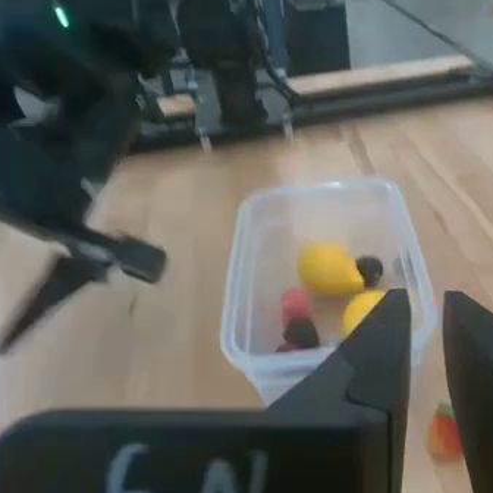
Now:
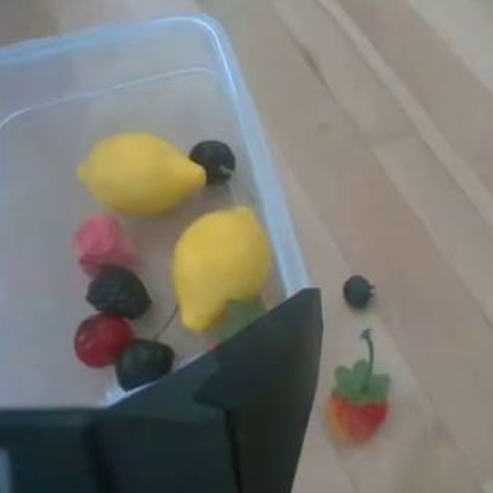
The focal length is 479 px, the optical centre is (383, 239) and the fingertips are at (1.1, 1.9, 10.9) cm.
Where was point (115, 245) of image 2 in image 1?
[305, 305]
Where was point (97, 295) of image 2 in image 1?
[290, 331]
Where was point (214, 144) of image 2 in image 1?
[373, 258]
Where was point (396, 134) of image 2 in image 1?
out of view
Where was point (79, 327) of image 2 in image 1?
[278, 349]
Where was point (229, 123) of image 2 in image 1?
[381, 249]
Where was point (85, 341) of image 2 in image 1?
[281, 352]
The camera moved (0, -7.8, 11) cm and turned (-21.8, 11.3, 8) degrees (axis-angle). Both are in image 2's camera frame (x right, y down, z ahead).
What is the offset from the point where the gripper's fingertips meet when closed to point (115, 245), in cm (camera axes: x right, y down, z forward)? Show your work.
Match in image 1: (305, 305)
Lens distortion: small
With the camera's turn undone = (305, 305) rotated by (21.8, -11.3, -8) degrees = (198, 137)
Shift in y = 137 − 245 = -108 px
Pixels from centre = 137 − 239 = -102 px
Depth = (focal length × move down − pixels from centre × move ahead) ÷ shift = (479 × (-7.8) − (-102) × 11) ÷ (-108) = (-3736.2 − (-1122)) ÷ (-108) = -2614.2 ÷ (-108) = 24.2 cm
Right of the camera = (x − centre x) × depth ÷ focal length = (115 − 383) × 24.2 ÷ 479 = -13.5 cm
Down from the camera = (y − centre y) × depth ÷ focal length = (245 − 239) × 24.2 ÷ 479 = 0.3 cm
Offset = (right, down, depth) − fingertips = (-13.5, 0.3, 24.2) − (1.1, 1.9, 10.9) = (-14.6, -1.6, 13.3) cm
Is that point where the fingertips would close? no
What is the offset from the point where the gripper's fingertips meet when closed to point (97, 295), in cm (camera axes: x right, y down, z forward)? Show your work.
Match in image 1: (290, 331)
Lens distortion: small
With the camera's turn undone = (290, 331) rotated by (21.8, -11.3, -8) degrees = (188, 166)
Shift in y = 166 − 295 = -129 px
Pixels from centre = 166 − 239 = -73 px
Depth = (focal length × move down − pixels from centre × move ahead) ÷ shift = (479 × (-7.8) − (-73) × 11) ÷ (-129) = (-3736.2 − (-803)) ÷ (-129) = -2933.2 ÷ (-129) = 22.7 cm
Right of the camera = (x − centre x) × depth ÷ focal length = (97 − 383) × 22.7 ÷ 479 = -13.6 cm
Down from the camera = (y − centre y) × depth ÷ focal length = (295 − 239) × 22.7 ÷ 479 = 2.7 cm
Offset = (right, down, depth) − fingertips = (-13.6, 2.7, 22.7) − (1.1, 1.9, 10.9) = (-14.7, 0.8, 11.8) cm
Is that point where the fingertips would close? no
